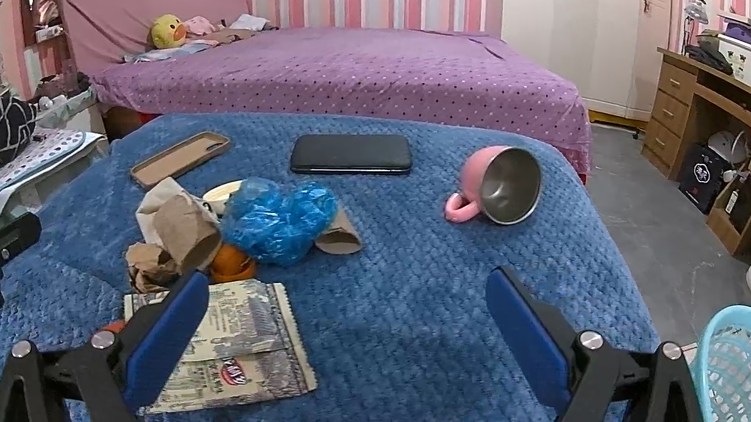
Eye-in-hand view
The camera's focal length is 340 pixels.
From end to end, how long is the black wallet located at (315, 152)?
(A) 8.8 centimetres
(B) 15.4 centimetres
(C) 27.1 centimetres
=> (B)
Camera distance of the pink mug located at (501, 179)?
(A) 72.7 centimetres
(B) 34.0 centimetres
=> (B)
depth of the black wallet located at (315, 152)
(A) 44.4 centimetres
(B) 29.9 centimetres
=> (A)
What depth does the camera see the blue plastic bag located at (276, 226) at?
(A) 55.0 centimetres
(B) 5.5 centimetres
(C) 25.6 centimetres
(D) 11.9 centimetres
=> (C)
